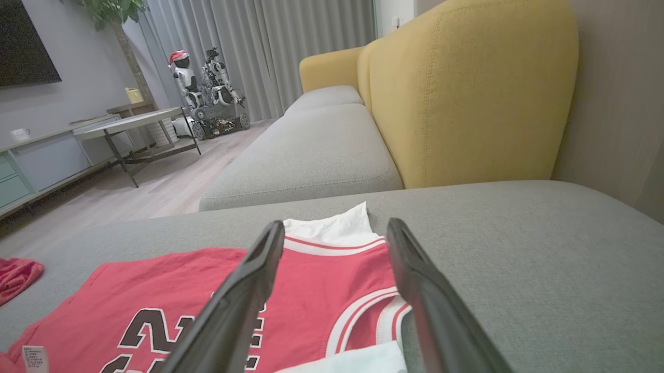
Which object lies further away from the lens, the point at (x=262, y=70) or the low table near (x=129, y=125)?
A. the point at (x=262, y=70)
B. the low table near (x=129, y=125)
A

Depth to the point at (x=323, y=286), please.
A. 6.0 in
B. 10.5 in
B

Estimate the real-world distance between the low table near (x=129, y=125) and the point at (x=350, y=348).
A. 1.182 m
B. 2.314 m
B

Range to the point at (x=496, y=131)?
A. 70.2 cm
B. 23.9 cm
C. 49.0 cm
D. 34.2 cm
C

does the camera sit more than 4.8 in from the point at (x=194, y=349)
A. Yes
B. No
B

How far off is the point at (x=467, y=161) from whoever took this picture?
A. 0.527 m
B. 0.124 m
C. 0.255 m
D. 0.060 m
A

